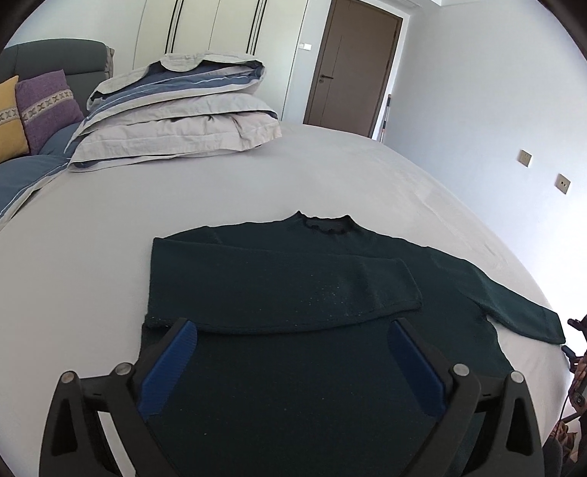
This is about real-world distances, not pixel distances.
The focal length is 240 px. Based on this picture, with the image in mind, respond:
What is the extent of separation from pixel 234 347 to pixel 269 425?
0.081m

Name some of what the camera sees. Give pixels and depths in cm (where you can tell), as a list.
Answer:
- purple cushion (48,105)
- pale grey bed sheet (252,185): 48.4 cm
- dark green knit sweater (310,292): 25.6 cm
- yellow cushion (0,120)
- brown door (354,59): 202.0 cm

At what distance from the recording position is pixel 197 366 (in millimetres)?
169

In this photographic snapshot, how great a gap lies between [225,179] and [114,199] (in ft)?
0.818

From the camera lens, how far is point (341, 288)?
0.270 meters

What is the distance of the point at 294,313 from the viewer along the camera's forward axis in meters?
0.233

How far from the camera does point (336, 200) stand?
49.7 centimetres

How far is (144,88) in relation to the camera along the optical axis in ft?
1.583

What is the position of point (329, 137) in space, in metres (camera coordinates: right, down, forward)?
(0.179, -0.507, 1.078)

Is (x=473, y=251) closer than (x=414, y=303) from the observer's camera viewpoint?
No

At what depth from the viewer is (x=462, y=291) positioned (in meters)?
0.296

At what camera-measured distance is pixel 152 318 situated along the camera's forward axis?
7.56 inches

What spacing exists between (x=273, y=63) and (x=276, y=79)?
194 millimetres

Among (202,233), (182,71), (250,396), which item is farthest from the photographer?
(182,71)

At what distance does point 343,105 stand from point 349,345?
9.247ft

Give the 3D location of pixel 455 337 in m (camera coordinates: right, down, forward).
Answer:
(0.212, 0.126, 0.230)

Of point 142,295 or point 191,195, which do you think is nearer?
point 142,295

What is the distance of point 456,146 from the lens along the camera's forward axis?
1.419 metres
